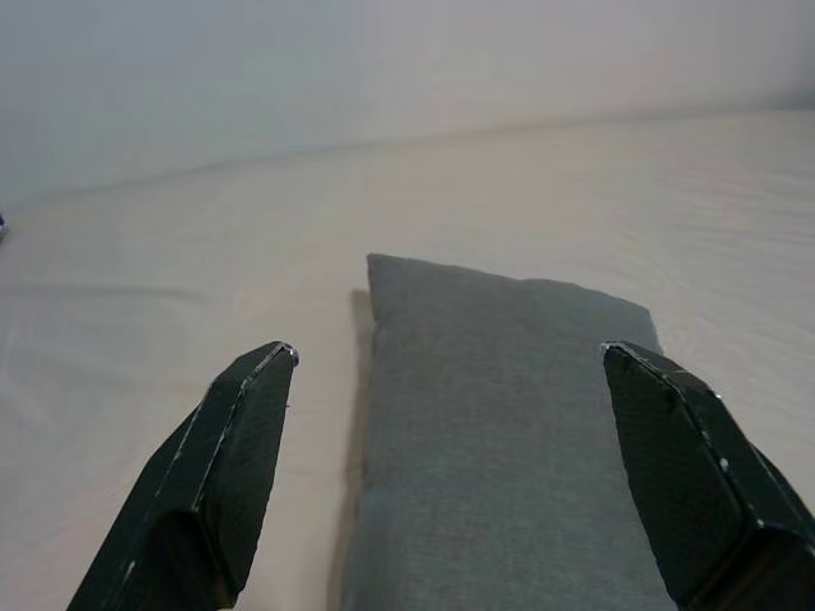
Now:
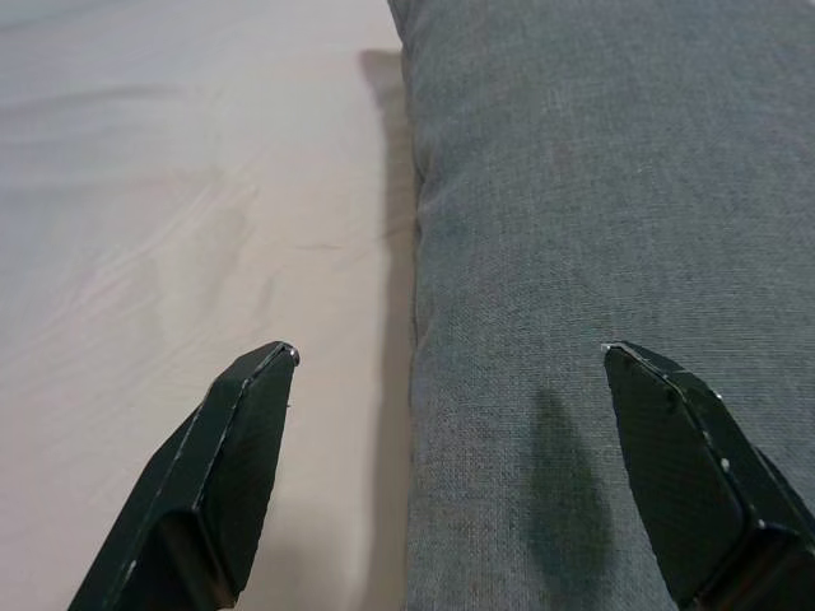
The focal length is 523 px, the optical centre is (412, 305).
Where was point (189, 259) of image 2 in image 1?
hidden
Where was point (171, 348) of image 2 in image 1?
hidden
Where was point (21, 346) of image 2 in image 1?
[65, 525]
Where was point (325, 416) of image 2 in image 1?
out of view
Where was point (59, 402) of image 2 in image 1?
hidden
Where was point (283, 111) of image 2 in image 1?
[285, 328]
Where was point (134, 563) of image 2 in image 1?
on the gripper
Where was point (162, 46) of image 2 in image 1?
[200, 240]
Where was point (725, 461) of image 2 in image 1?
on the gripper
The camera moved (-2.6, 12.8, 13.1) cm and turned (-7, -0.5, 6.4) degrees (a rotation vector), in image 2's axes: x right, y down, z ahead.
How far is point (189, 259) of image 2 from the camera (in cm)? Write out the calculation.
In image 1: hidden, so can't triangulate
Depth ≈ 32.5 cm
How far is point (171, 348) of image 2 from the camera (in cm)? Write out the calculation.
In image 1: hidden, so can't triangulate
Depth ≈ 28.5 cm
